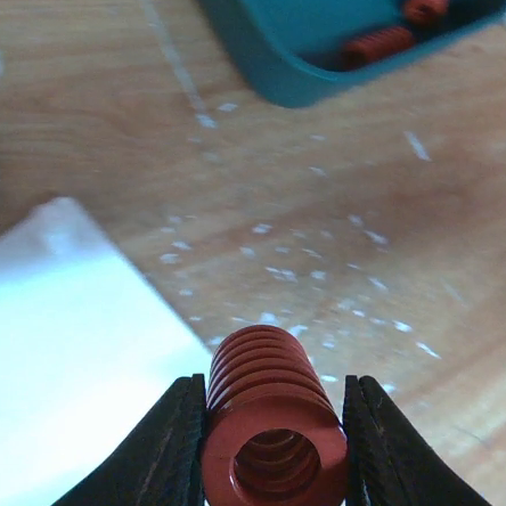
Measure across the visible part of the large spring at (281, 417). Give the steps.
True size ≈ 2.5 cm
Opposite edges: (209, 417), (336, 417)
Apparent size = 336 - 209 = 127 px
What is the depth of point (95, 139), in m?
0.260
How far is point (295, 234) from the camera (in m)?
0.299
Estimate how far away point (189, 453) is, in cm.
7.4
